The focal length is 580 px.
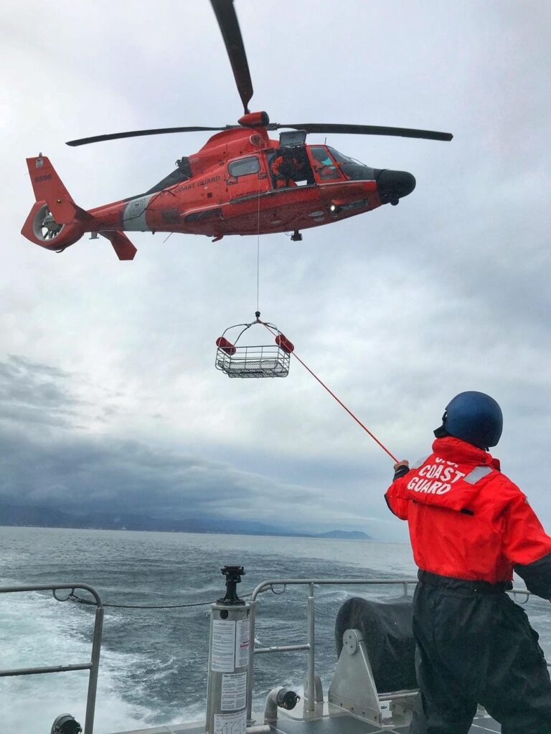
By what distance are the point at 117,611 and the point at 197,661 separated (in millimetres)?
4795

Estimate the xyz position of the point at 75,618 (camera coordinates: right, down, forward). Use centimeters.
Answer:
(-427, 539, 1251)

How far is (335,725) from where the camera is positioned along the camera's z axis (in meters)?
3.75

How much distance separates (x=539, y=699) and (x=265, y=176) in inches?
340

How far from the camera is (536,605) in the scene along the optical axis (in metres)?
17.6

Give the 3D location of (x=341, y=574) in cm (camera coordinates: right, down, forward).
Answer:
(291, 920, 2589)

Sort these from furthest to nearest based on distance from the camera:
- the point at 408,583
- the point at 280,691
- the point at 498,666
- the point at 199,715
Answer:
the point at 199,715 → the point at 408,583 → the point at 280,691 → the point at 498,666

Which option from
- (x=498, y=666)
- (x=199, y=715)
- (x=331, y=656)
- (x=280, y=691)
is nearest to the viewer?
(x=498, y=666)

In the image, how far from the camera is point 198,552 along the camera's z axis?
46969 millimetres

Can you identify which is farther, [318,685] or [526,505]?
[318,685]

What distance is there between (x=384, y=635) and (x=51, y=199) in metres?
11.7

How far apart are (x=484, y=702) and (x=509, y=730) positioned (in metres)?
0.11

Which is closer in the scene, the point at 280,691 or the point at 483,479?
the point at 483,479

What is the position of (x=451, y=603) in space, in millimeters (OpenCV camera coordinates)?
(688, 924, 2285)

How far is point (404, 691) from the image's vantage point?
13.0 ft

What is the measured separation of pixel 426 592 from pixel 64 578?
21193mm

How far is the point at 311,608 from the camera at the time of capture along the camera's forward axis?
13.1ft

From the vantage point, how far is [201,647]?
10688mm

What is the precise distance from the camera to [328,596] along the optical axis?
16.3 m

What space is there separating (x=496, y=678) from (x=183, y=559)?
33061mm

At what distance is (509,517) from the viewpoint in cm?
217

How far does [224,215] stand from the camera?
9.75 m

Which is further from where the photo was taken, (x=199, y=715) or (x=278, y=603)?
(x=278, y=603)
